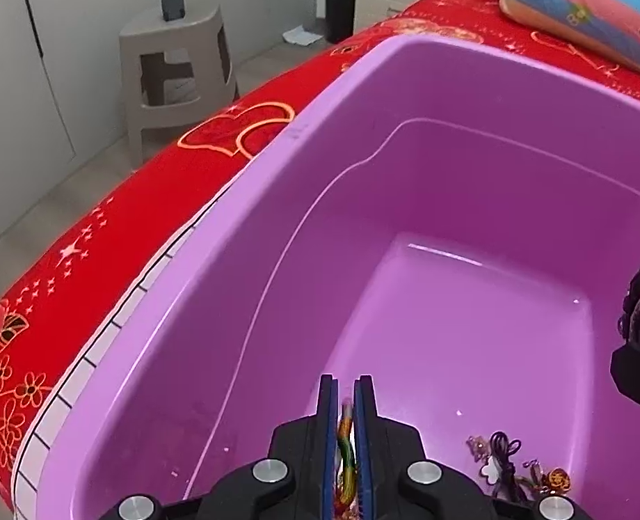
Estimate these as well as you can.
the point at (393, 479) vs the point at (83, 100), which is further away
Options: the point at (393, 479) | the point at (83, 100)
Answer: the point at (83, 100)
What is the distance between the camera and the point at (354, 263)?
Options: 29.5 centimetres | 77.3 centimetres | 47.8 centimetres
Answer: 29.5 centimetres
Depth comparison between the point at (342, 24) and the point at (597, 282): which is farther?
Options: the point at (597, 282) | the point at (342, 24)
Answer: the point at (342, 24)
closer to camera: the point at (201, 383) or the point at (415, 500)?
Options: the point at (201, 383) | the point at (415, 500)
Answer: the point at (415, 500)
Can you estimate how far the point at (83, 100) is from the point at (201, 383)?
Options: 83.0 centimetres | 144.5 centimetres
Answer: 144.5 centimetres
